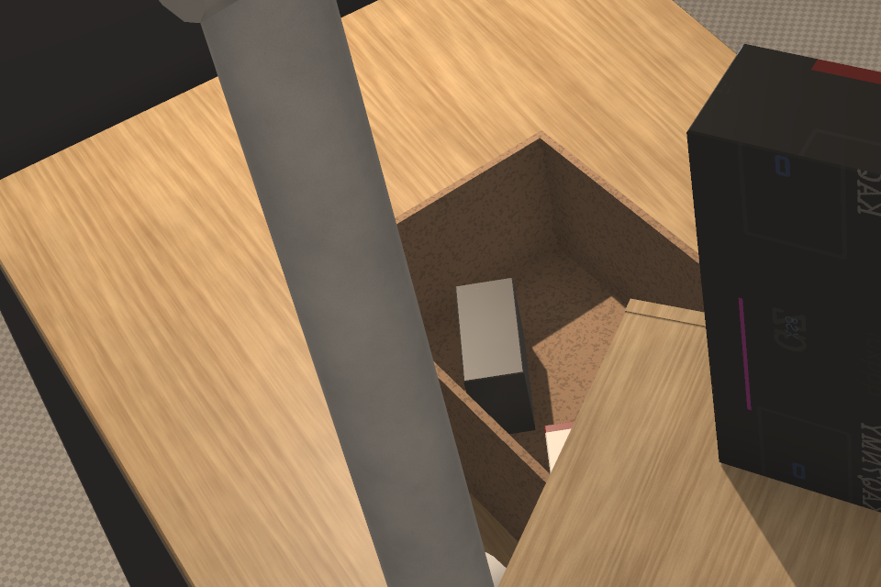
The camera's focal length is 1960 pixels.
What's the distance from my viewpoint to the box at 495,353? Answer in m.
around 1.39 metres

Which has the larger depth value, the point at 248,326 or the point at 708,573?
the point at 248,326

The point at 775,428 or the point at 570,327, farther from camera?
the point at 570,327

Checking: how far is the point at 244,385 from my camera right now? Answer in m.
around 1.50 metres

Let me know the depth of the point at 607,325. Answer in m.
around 1.48 metres

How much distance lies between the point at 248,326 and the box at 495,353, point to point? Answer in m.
around 0.25 metres

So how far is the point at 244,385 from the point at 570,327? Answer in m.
around 0.25 metres

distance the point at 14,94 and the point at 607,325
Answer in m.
around 0.56 metres

